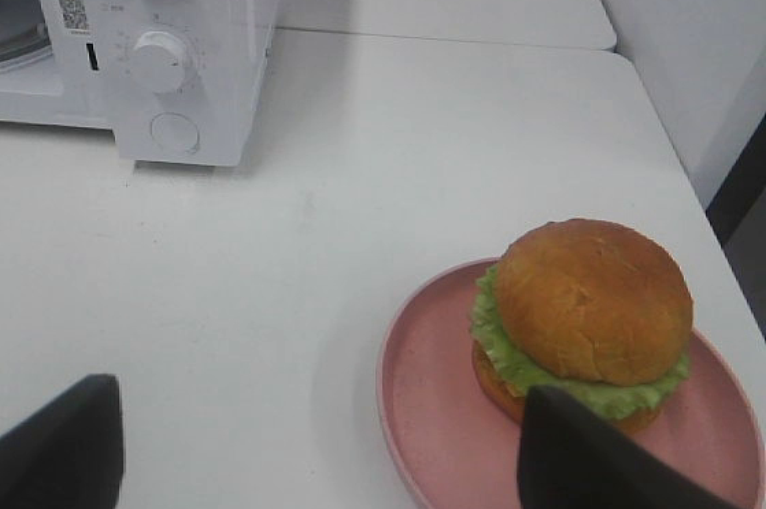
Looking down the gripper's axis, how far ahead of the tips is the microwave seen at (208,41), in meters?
0.359 m
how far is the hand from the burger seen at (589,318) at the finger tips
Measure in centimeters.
24.6 cm
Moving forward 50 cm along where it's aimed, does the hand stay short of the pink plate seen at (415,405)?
no
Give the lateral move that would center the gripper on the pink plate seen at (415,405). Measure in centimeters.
right 5.4 cm
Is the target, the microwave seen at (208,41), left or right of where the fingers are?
left
